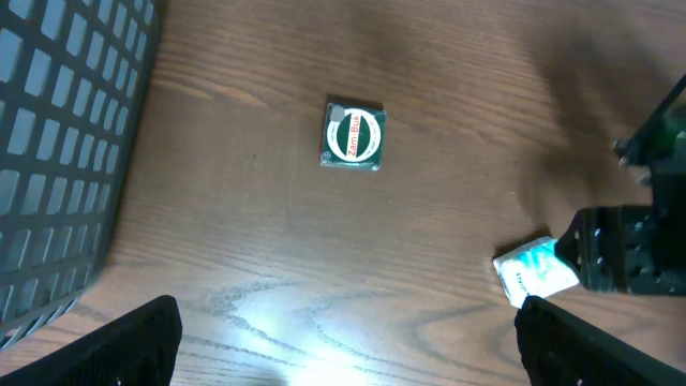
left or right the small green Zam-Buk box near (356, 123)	right
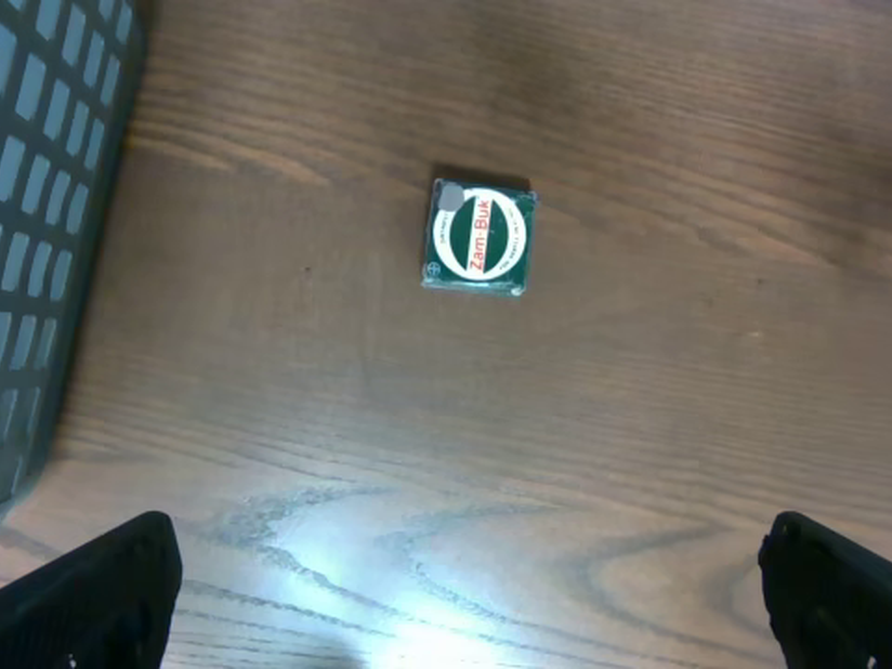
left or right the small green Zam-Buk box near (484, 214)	right
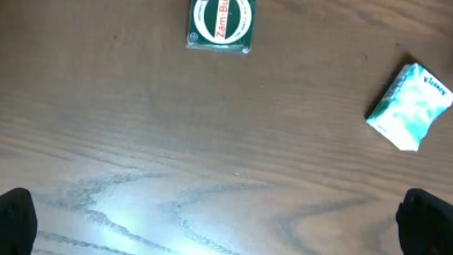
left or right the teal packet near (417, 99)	right
